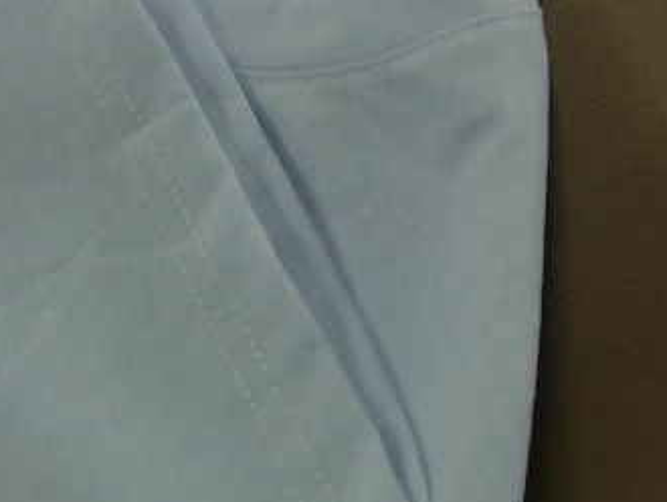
Work out how far the point at (x=182, y=130) is from the camera's viewpoint.
(1) 20.5 centimeters
(2) 36.7 centimeters
1

How long would a straight line from the point at (x=120, y=294) to the point at (x=182, y=130) be?
(1) 3.9 centimeters
(2) 2.4 centimeters
1

Camera distance of the point at (x=201, y=11)?
(1) 20.7 centimeters
(2) 9.5 centimeters
(3) 14.0 centimeters
1

Depth reading at the point at (x=140, y=98)?
(1) 20.8 centimeters
(2) 4.9 centimeters
(3) 7.9 centimeters
(4) 12.8 centimeters
1

Compute the depth of the point at (x=120, y=294) in camera coordinates.
(1) 20.9 centimeters
(2) 14.5 centimeters
1

